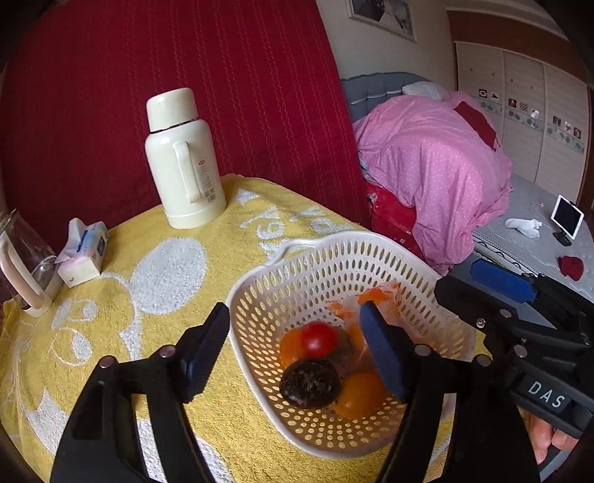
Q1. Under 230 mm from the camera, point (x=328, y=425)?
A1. yes

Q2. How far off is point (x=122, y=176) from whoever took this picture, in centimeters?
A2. 64.8 cm

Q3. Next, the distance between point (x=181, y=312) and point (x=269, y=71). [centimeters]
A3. 100.9 cm

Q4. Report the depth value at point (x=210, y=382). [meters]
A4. 0.175 m

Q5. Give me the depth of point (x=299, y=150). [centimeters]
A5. 96.5 cm

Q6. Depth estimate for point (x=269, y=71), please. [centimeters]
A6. 79.1 cm

